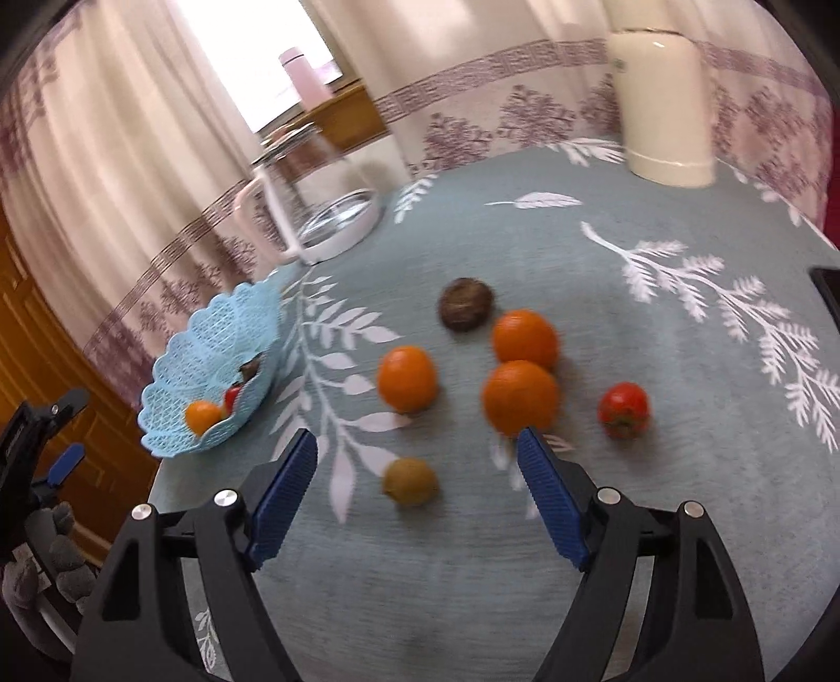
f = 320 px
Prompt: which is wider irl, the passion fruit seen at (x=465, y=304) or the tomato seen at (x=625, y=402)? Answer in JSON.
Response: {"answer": "passion fruit"}

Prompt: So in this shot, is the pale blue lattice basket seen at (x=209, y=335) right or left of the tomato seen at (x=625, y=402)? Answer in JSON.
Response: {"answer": "left"}

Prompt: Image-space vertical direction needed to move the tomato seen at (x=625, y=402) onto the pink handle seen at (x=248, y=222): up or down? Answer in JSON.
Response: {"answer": "up"}

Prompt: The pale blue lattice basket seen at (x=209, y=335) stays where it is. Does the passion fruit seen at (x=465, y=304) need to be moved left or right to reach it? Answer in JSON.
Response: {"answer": "left"}

